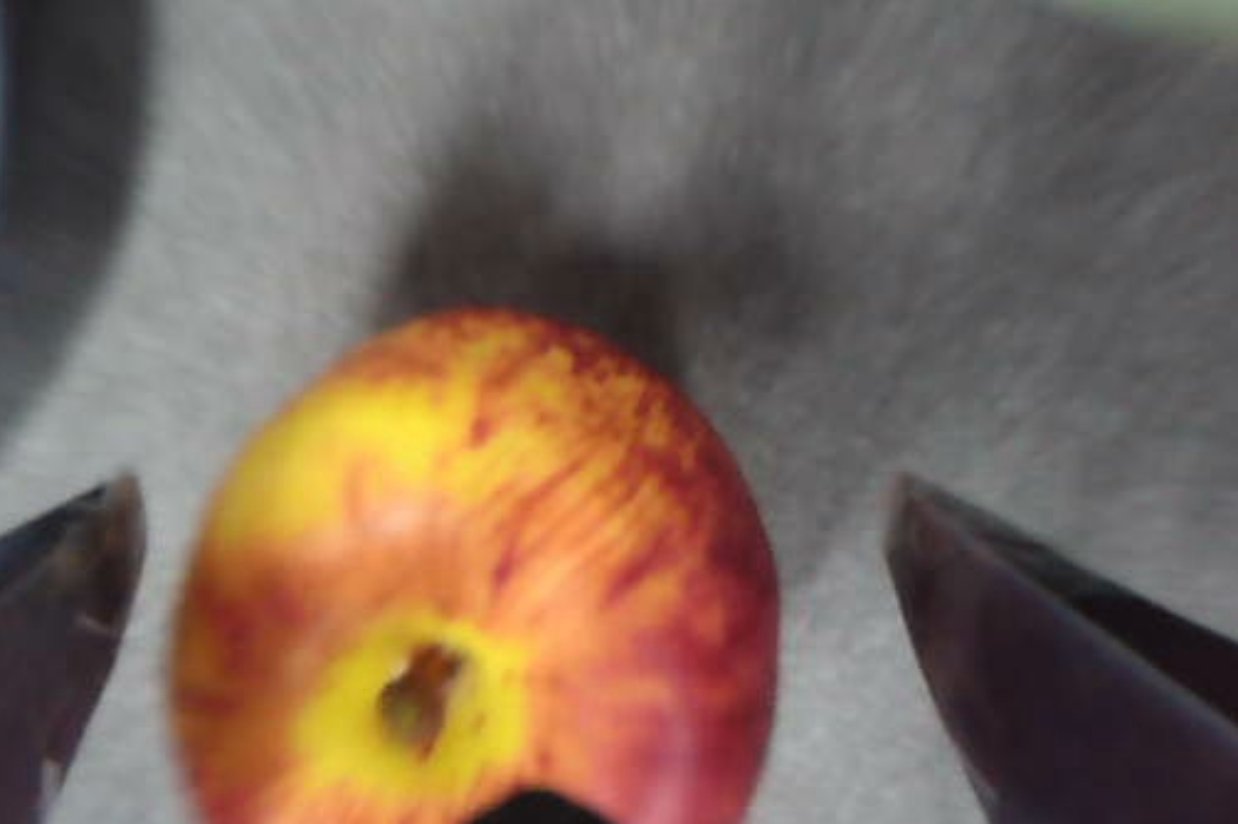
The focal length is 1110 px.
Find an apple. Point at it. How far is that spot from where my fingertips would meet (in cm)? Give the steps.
Where the fingertips would meet: pixel (519, 504), depth ≈ 13.4 cm
Apple: pixel (482, 578), depth ≈ 10.6 cm
Forward = object depth − fingertip depth = 10.6 − 13.4 = -2.8 cm
Right of the fingertips ≈ -0.3 cm
Down from the fingertips ≈ 0.2 cm
Total distance = √(forward² + right² + down²) = √((-2.8)² + (-0.3)² + 0.2²) = 2.8 cm
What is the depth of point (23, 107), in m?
0.175
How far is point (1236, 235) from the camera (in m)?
0.162
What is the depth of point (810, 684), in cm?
17.0
